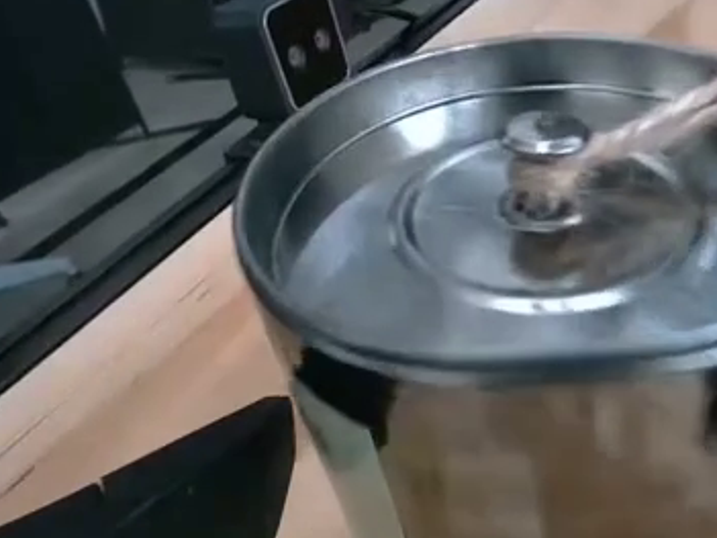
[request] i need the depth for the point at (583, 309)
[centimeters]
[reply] 7.8 centimeters
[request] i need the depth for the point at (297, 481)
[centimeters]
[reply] 17.2 centimeters
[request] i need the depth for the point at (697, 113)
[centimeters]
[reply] 9.2 centimeters
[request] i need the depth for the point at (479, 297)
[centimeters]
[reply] 8.3 centimeters
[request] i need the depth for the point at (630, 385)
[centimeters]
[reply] 6.4 centimeters
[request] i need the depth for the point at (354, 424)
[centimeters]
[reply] 8.0 centimeters
